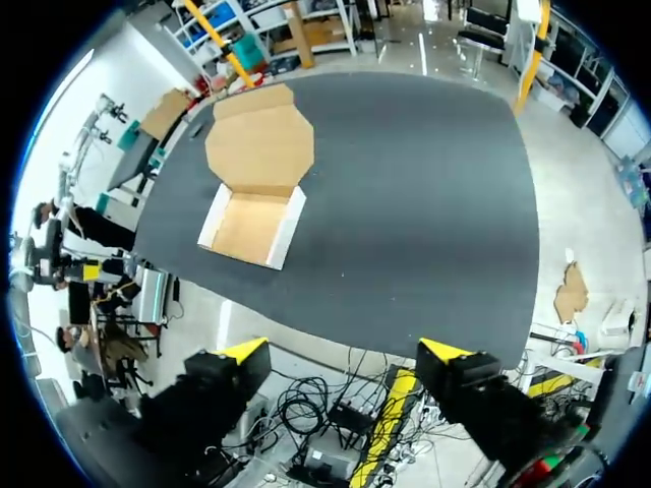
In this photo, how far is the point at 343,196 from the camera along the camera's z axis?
1.202 feet

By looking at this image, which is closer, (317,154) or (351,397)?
(317,154)

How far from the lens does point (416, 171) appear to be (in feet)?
1.144

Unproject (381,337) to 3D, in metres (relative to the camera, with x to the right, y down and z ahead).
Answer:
(0.063, 0.116, 0.306)

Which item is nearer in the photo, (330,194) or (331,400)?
(330,194)

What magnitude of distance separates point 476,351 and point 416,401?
0.867m

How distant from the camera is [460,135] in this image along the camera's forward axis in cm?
34.6

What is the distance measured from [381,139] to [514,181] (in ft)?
0.954

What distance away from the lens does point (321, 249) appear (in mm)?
354

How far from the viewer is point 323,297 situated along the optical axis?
33.8 centimetres

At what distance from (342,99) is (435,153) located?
287mm

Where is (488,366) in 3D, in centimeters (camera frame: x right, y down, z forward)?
(5.8, 4.1, 6.1)

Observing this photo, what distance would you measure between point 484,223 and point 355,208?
0.231m

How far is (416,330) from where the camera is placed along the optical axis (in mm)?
297

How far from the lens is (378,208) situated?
348mm

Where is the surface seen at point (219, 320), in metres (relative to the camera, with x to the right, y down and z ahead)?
(-0.823, 0.408, 1.244)

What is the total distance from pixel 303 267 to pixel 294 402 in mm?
907

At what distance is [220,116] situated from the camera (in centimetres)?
29.1

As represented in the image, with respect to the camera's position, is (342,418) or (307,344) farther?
(307,344)

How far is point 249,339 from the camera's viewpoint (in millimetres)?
1167

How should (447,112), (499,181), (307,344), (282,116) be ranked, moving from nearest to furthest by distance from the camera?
(282,116), (499,181), (447,112), (307,344)

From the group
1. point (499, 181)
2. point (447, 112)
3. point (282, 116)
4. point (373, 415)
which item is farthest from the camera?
point (373, 415)

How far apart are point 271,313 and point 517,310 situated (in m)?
0.430
